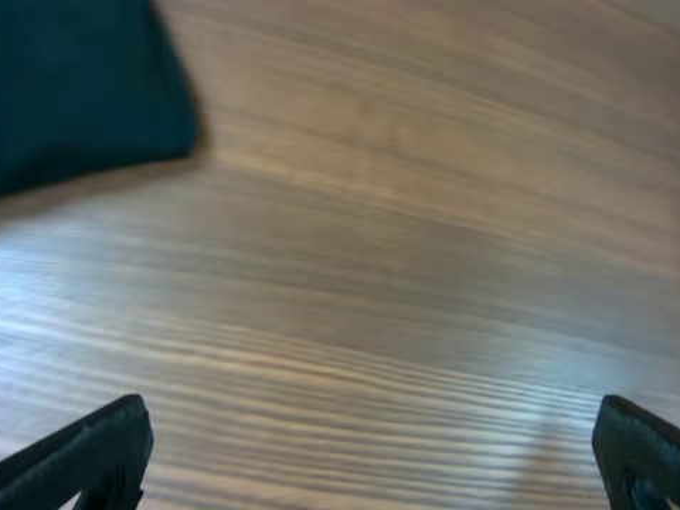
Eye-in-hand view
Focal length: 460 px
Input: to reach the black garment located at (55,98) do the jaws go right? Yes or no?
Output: no
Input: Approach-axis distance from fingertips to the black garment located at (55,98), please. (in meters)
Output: 0.224 meters
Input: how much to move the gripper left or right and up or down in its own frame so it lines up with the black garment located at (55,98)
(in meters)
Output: left 0.198 meters, then up 0.036 meters
